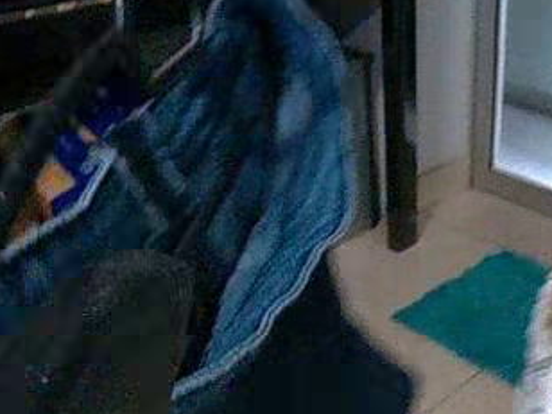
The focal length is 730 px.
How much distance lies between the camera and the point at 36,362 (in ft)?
0.232

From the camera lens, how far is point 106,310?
8.0 centimetres

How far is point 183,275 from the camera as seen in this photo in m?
0.105

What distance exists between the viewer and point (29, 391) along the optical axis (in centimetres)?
6.7

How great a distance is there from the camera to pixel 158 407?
9.4cm
